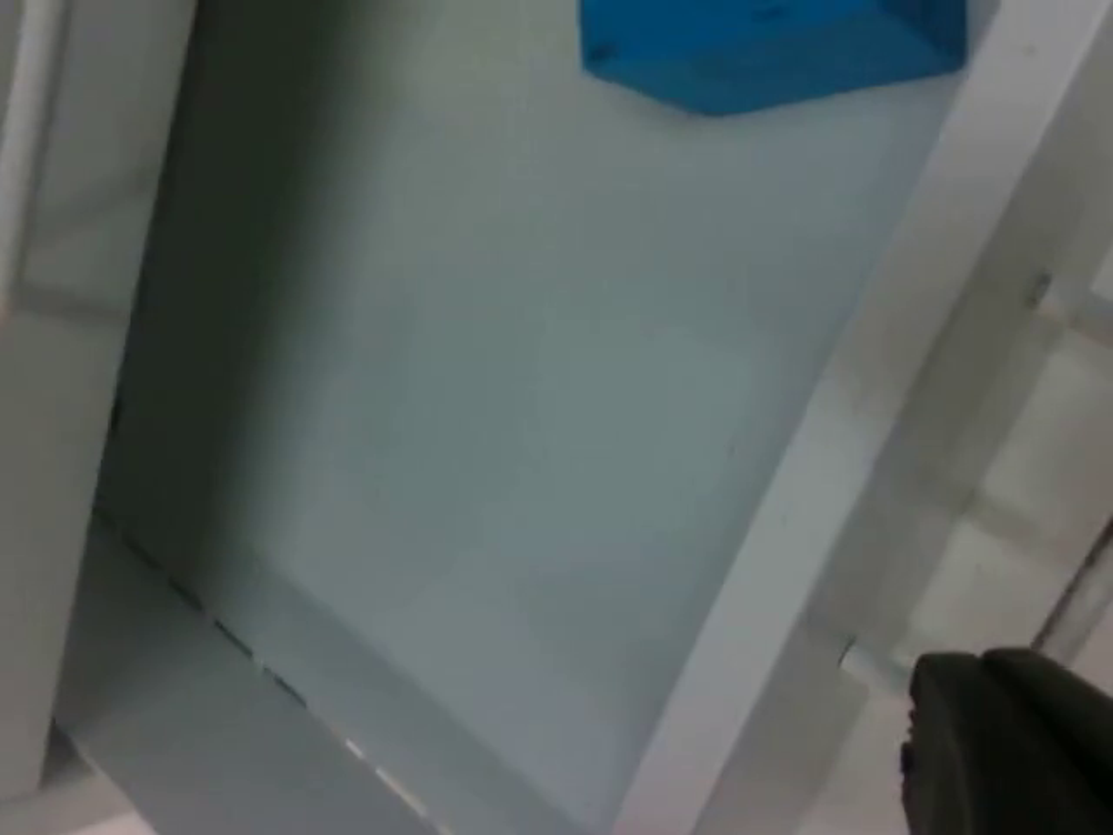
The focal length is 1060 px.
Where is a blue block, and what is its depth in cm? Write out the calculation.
Pixel: (766, 37)
Endpoints: (581, 57), (964, 57)
Size in the image = 964 - 581 = 383 px
Actual size ≈ 6.7 cm
Distance = focal length * actual size / size in the image = 1060 * 6.7 / 383 = 18.5 cm
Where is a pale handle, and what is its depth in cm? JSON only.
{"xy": [1086, 592], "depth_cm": 18.4}
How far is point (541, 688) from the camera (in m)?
0.27
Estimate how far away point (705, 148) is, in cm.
23.4
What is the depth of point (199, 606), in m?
0.34
